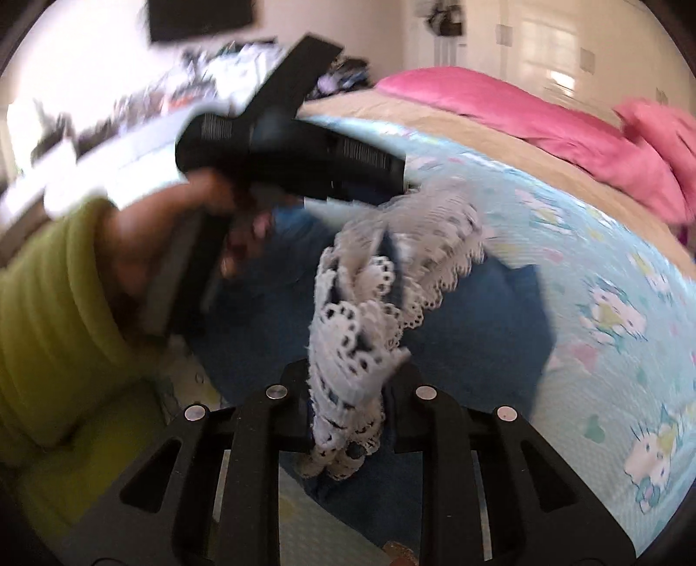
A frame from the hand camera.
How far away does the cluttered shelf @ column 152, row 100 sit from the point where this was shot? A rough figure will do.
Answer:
about 41 in
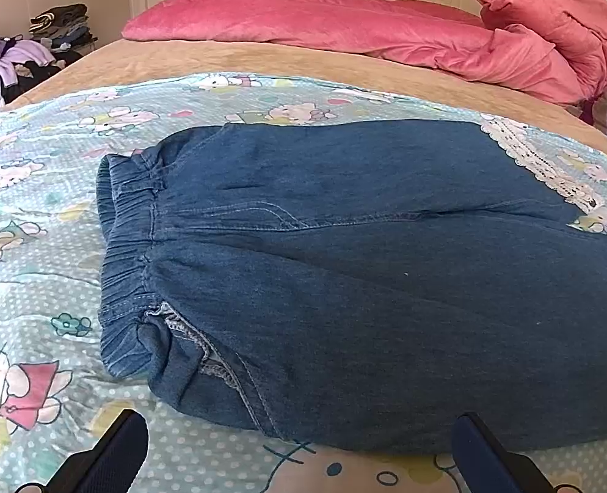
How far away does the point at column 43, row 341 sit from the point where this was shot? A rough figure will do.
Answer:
about 7 in
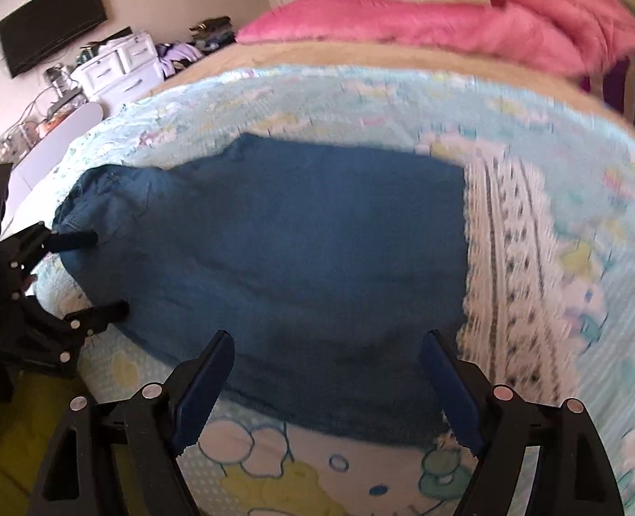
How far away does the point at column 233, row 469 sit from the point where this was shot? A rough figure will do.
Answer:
about 4 in
